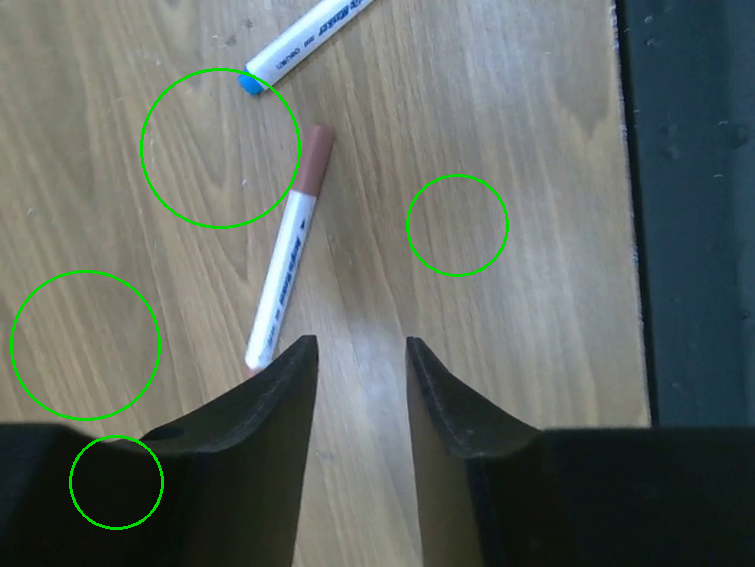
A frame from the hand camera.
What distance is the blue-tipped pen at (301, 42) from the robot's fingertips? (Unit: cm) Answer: 13.4 cm.
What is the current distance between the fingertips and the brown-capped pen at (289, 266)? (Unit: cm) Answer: 8.0 cm.
